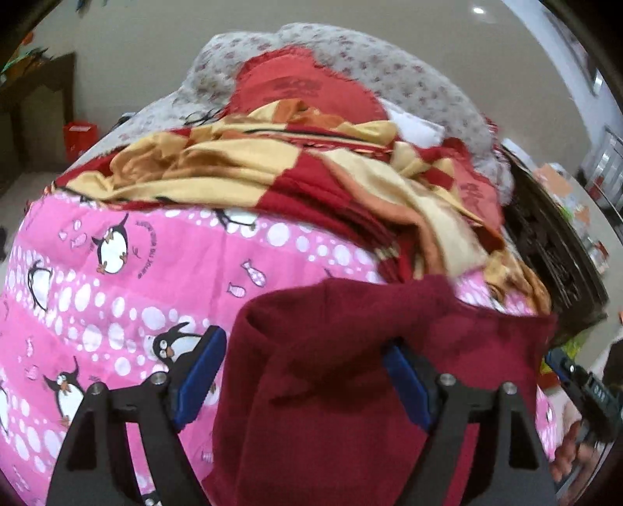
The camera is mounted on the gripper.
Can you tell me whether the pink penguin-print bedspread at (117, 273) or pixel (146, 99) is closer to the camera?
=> pink penguin-print bedspread at (117, 273)
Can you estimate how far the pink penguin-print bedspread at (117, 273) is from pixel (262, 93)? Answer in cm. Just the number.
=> 49.9
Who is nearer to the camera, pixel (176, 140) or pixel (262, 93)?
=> pixel (176, 140)
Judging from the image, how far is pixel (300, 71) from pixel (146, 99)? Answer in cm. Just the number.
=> 87.9
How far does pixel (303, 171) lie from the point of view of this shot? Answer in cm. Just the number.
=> 23.5
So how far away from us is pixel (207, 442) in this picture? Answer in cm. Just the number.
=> 12.9
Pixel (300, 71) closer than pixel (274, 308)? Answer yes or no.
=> no
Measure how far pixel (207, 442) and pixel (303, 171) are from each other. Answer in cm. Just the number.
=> 26.1
